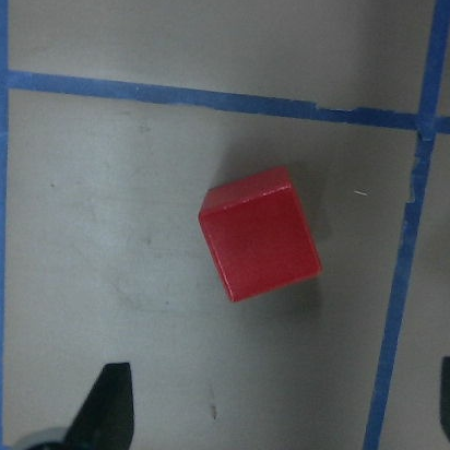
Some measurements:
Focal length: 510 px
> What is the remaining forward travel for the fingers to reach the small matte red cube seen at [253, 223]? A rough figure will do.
8 cm
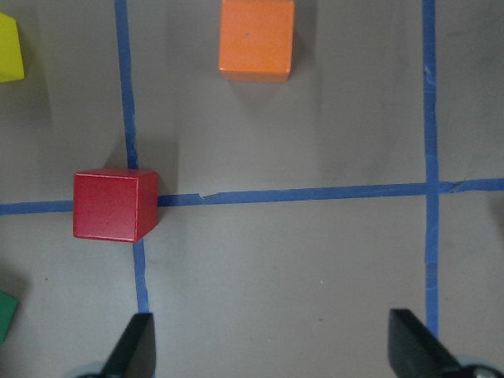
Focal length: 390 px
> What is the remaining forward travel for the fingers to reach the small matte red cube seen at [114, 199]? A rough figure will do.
12 cm
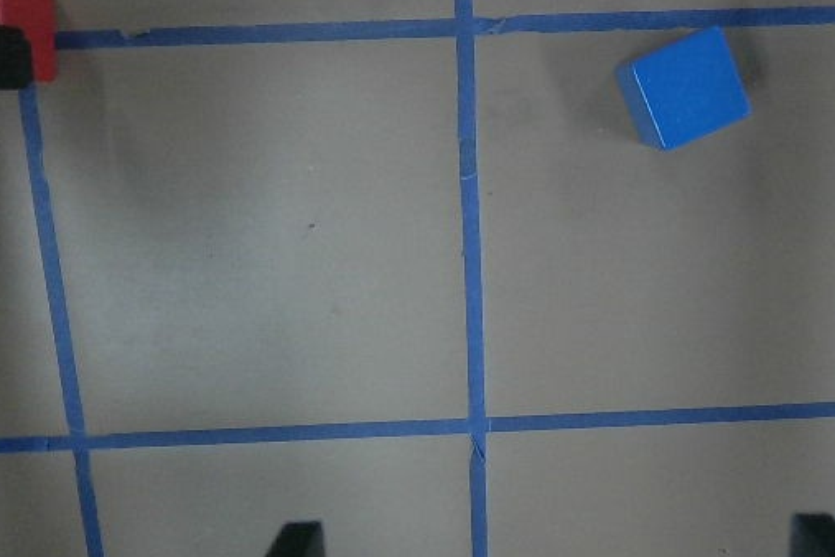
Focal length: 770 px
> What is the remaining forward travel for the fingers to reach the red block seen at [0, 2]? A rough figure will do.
23 cm
